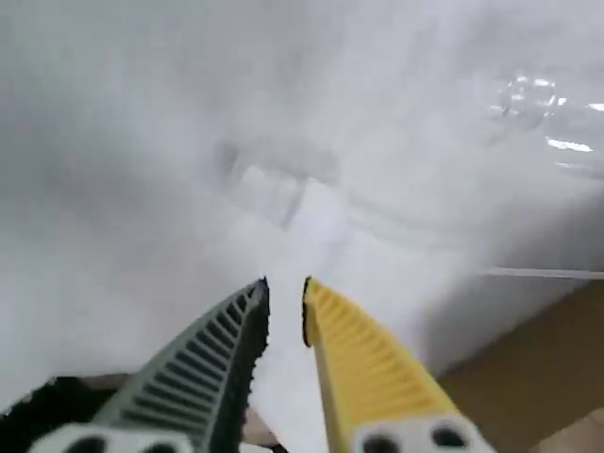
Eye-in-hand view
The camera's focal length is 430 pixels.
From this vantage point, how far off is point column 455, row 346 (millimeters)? 197 mm
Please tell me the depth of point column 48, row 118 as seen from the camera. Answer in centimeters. 15.6 cm
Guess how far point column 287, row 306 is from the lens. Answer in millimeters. 185 mm
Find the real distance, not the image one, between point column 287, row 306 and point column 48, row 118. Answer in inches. 4.6 in
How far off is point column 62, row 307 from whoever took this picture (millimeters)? 180 mm
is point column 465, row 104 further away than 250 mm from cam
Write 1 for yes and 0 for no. 0
